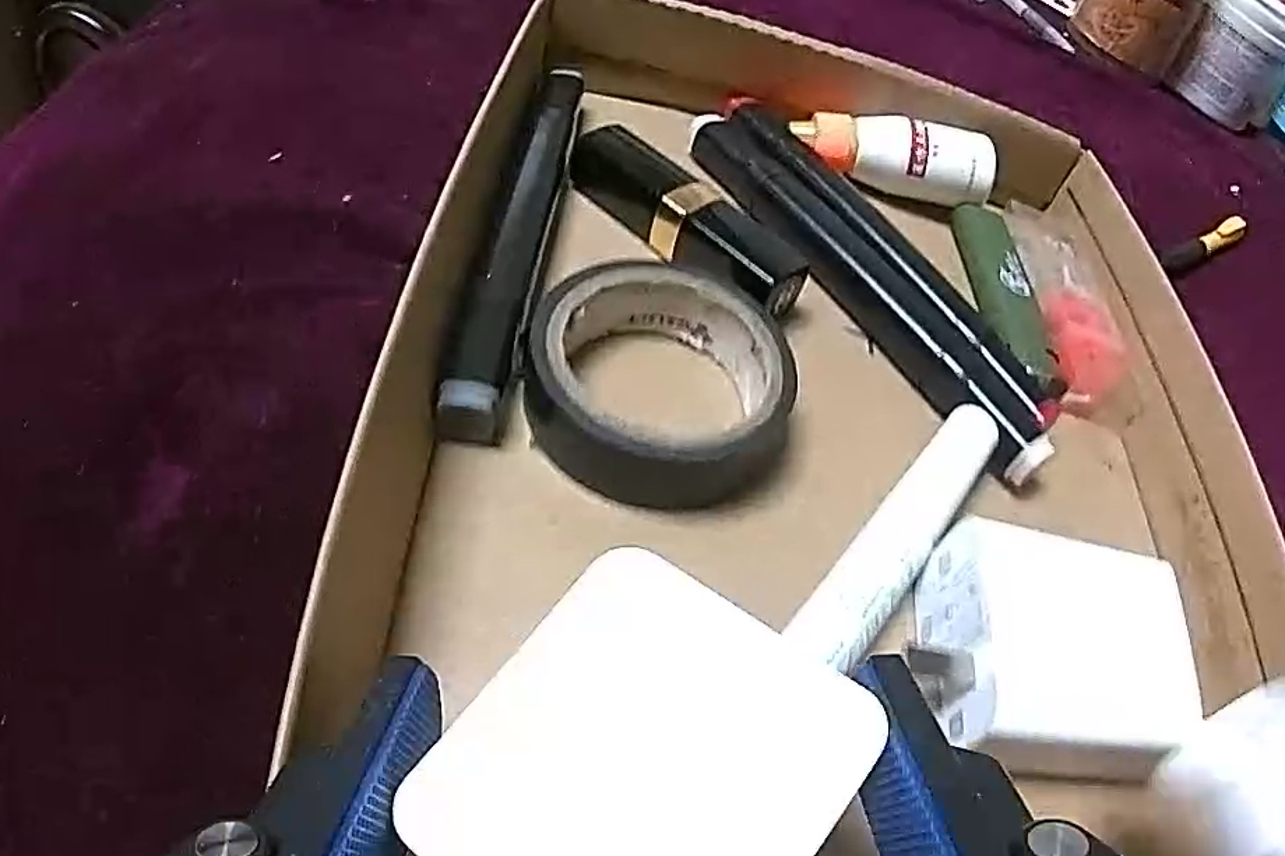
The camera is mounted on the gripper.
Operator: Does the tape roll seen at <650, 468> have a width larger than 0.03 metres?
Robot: yes
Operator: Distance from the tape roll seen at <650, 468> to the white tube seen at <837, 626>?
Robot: 0.046 metres
